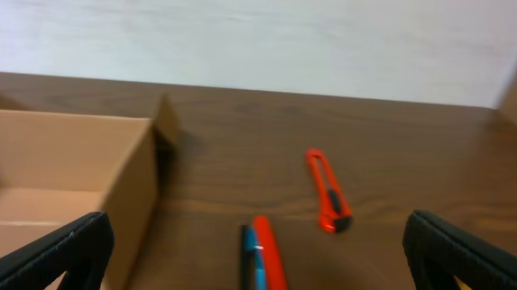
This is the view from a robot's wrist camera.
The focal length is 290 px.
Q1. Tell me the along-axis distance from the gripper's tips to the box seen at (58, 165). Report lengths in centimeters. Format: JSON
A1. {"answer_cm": 19.5}

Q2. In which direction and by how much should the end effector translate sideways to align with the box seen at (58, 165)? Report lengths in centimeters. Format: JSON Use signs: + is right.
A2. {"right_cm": -21.0}

